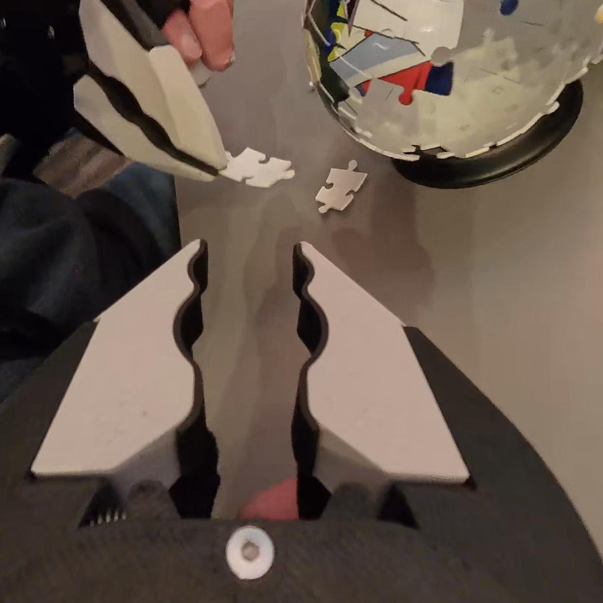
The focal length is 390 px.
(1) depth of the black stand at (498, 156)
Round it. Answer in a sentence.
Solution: The photo places the black stand at (498, 156) at a depth of 21 cm.
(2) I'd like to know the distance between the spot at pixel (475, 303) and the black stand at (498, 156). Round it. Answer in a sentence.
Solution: The direct distance between the spot at pixel (475, 303) and the black stand at (498, 156) works out to 8 cm.
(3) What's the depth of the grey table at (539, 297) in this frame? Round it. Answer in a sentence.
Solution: The photo places the grey table at (539, 297) at a depth of 18 cm.
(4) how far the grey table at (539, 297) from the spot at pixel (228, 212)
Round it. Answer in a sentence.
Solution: distance from the grey table at (539, 297) to the spot at pixel (228, 212) is roughly 21 cm
